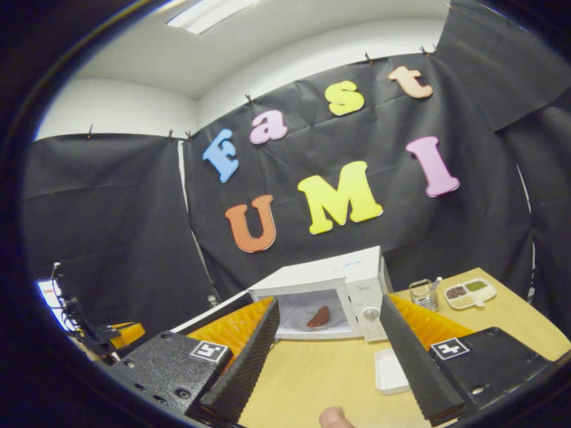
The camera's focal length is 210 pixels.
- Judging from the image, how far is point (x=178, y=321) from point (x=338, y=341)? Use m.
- Roughly 0.946 m.
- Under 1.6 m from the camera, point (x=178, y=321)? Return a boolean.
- True
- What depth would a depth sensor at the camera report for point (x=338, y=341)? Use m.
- Roughly 0.506 m.
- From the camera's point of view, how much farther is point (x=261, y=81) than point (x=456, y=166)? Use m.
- Roughly 0.744 m.
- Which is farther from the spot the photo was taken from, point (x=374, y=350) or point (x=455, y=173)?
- Point (x=455, y=173).
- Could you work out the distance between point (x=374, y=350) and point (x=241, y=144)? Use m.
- Roughly 1.243 m.
